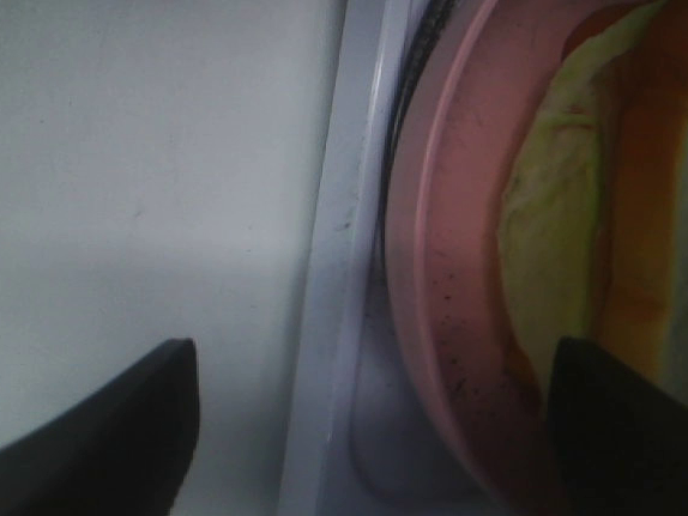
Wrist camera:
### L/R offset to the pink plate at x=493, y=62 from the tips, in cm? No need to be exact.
4 centimetres right

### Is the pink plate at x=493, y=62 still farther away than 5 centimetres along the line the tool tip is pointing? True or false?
True

